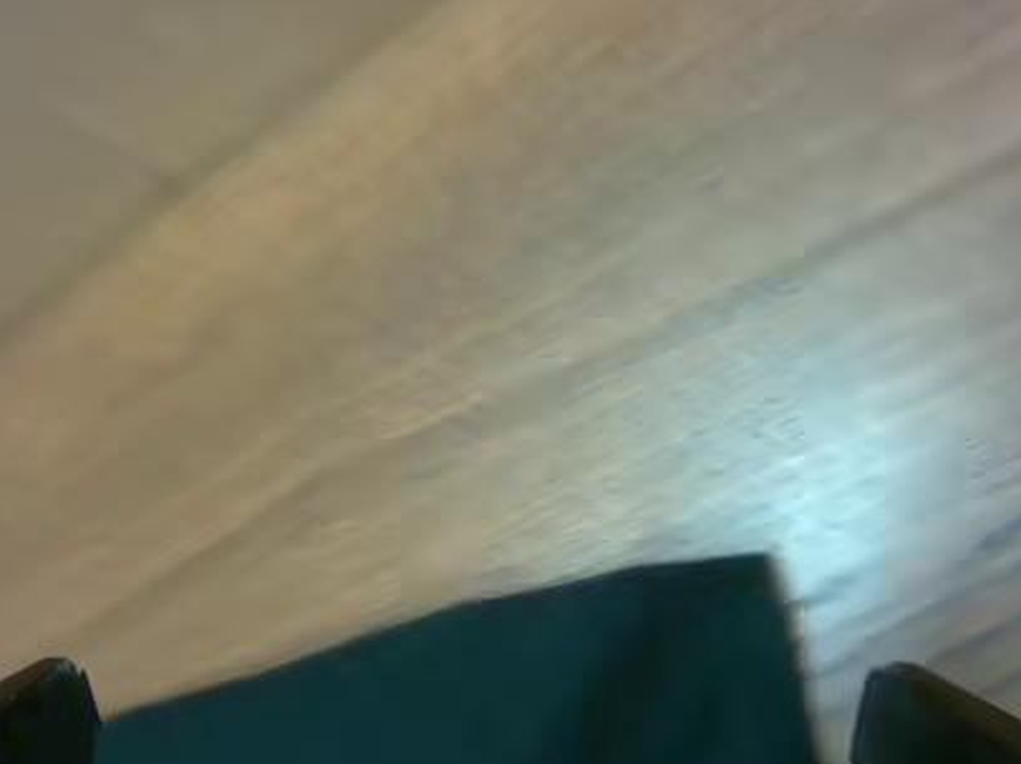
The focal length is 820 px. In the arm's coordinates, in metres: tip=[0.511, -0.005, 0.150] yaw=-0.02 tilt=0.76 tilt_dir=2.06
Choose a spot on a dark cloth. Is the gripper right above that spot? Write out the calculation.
Dark cloth: pixel (563, 722)
Going straight down, the gripper lands at: (706, 637)
Error right in the picture ≈ -0.043 m
Error up in the picture ≈ -0.026 m
Picture right, in the arm's axes = (cos(yaw), sin(yaw)) = (cos(-0.02), sin(-0.02)) = (1.000, -0.020)
Picture up, in the arm's axes = (-sin(yaw), cos(yaw)) = (0.020, 1.000)
Move = error right × picture right + error up × picture up = -0.043 × (1.000, -0.020) + (-0.026) × (0.020, 1.000) = (-0.044, -0.025) m
Target = tip + move = (0.511, -0.005) + (-0.044, -0.025) = (0.467, -0.030) m
Distance to move = √((-0.044)² + (-0.025)²) = 0.051 m
Lined up (within 0.02 m)? 0.051 ≥ 0.02, so no
